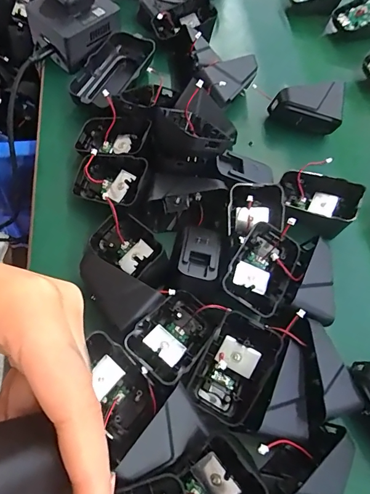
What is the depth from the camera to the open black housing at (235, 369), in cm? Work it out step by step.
Edges: (269, 328), (215, 417)
True size across the view ≈ 7.2 cm
Size in pixels = √((269 - 215)² + (417 - 328)²) = 104 px
Focal length ≈ 380 px
Depth = focal length · true size / size in pixels = 380 · 7.2 / 104 = 26.3 cm
